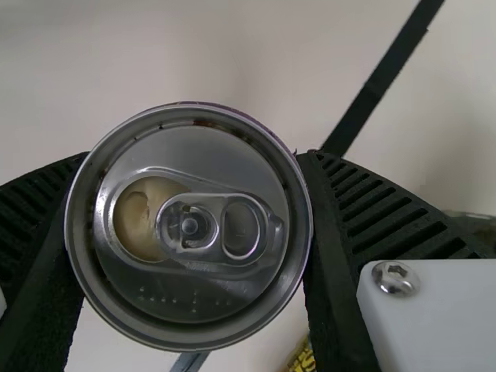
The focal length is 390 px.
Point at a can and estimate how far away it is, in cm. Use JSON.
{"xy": [189, 221], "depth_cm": 8.5}
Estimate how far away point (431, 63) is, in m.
0.326
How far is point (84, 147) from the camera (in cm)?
30.3
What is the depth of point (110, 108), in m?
0.307
